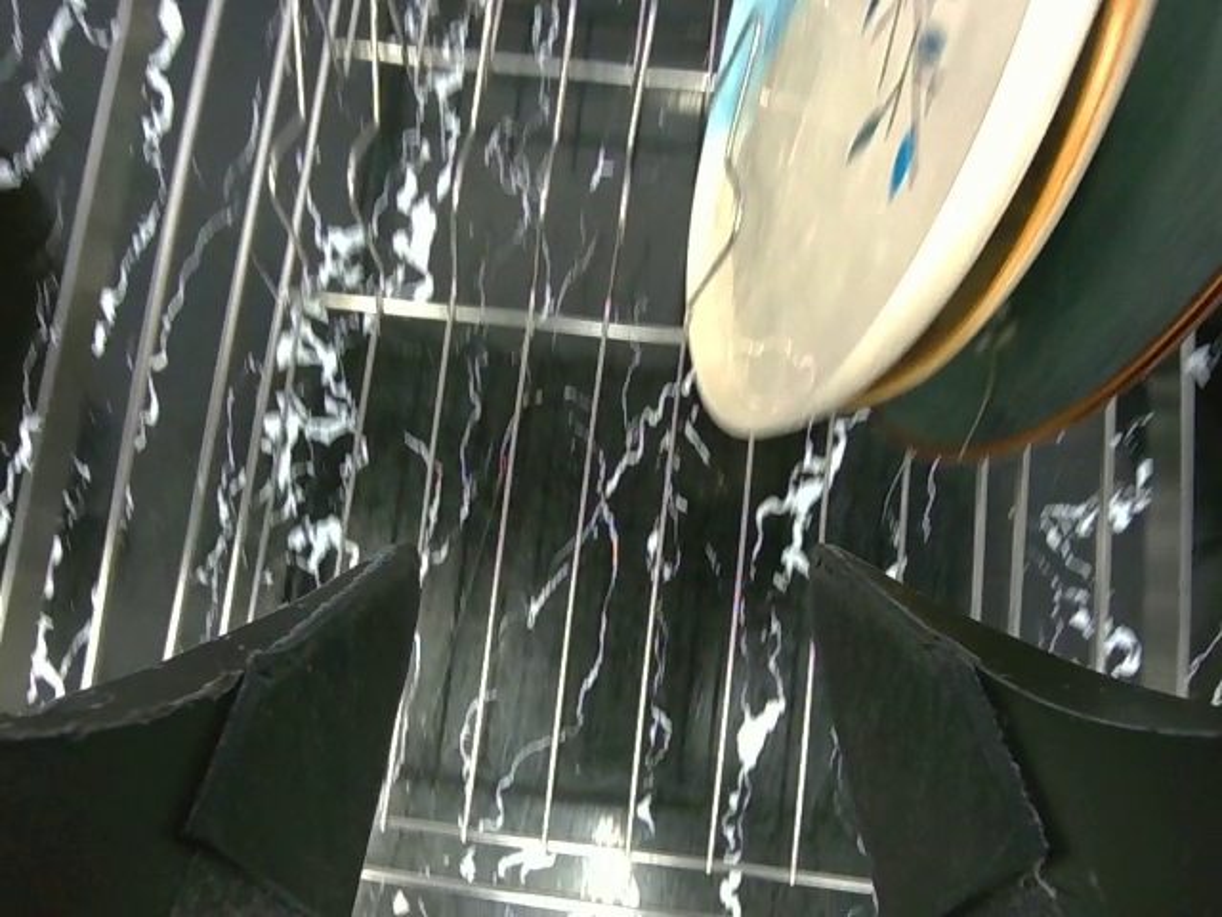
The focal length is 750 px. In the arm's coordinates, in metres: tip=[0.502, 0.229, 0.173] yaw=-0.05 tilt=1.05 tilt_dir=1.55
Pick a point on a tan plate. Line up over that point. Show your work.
Tan plate: pixel (1117, 33)
Spot straight below the gripper: (630, 583)
Error right in the picture ≈ 0.084 m
Error up in the picture ≈ 0.082 m
Picture right, in the arm's axes = (cos(yaw), sin(yaw)) = (cos(-0.05), sin(-0.05)) = (0.999, -0.050)
Picture up, in the arm's axes = (-sin(yaw), cos(yaw)) = (0.050, 0.999)
Move = error right · picture right + error up · picture up = 0.084 · (0.999, -0.050) + 0.082 · (0.050, 0.999) = (0.088, 0.078) m
Target = tip + move = (0.502, 0.229) + (0.088, 0.078) = (0.590, 0.307) m
Length of the move = √(0.088² + 0.078²) = 0.118 m
Already lined up (within 0.02 m)? 0.118 ≥ 0.02, so no
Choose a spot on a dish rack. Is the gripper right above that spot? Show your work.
Dish rack: pixel (617, 740)
Spot straight below the gripper: (630, 583)
Error right in the picture ≈ -0.006 m
Error up in the picture ≈ -0.061 m
Picture right, in the arm's axes = (cos(yaw), sin(yaw)) = (cos(-0.05), sin(-0.05)) = (0.999, -0.050)
Picture up, in the arm's axes = (-sin(yaw), cos(yaw)) = (0.050, 0.999)
Move = error right · picture right + error up · picture up = -0.006 · (0.999, -0.050) + (-0.061) · (0.050, 0.999) = (-0.009, -0.061) m
Target = tip + move = (0.502, 0.229) + (-0.009, -0.061) = (0.493, 0.168) m
Length of the move = √((-0.009)² + (-0.061)²) = 0.062 m
Lined up (within 0.02 m)? 0.062 ≥ 0.02, so no
